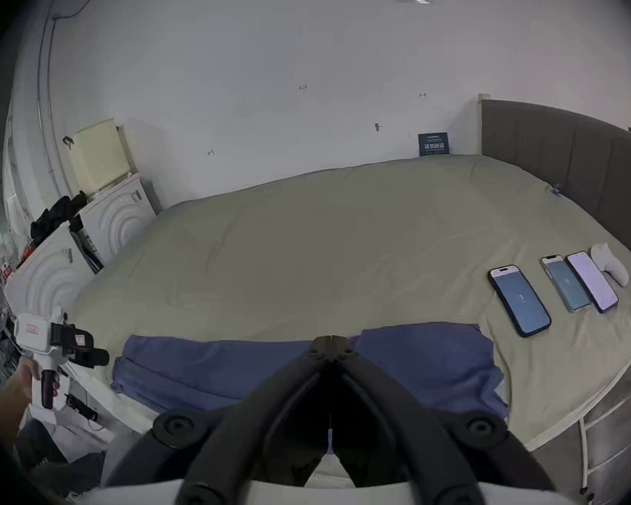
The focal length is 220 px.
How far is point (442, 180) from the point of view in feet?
2.167

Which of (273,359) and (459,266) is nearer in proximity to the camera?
(273,359)

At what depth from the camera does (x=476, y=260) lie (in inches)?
13.69

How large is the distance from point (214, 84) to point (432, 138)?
4.044 ft

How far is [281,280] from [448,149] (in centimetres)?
113.8

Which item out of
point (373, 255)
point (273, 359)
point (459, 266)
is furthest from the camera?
point (373, 255)

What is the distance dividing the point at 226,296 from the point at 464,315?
444 millimetres

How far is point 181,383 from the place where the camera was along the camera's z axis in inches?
10.64

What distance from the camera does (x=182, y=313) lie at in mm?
422

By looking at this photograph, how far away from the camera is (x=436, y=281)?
34.2 centimetres

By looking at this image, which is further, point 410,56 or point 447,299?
point 410,56

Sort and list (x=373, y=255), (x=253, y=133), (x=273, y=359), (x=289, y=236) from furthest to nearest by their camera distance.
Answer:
(x=253, y=133), (x=289, y=236), (x=373, y=255), (x=273, y=359)

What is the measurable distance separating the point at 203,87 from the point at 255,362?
4.441ft

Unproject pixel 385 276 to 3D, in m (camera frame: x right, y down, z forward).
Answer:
(0.127, 0.044, 0.385)

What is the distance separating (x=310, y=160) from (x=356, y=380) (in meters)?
1.181

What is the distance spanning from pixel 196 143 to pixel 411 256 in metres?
1.337

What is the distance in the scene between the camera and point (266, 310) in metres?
0.383

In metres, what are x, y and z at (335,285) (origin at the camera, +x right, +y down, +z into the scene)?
(0.036, 0.060, 0.398)

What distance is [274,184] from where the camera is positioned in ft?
3.527

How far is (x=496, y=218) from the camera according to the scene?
16.43 inches

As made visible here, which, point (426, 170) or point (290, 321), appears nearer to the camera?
point (290, 321)

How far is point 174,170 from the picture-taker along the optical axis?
122.3 centimetres

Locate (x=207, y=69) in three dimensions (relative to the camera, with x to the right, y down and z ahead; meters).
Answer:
(-0.627, -0.992, 0.830)
